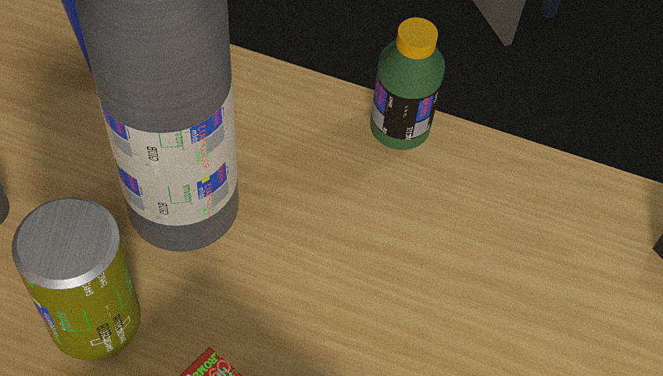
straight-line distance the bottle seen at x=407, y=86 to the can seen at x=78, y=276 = 289 mm
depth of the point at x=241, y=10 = 1664 mm
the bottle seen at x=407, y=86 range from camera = 709 mm
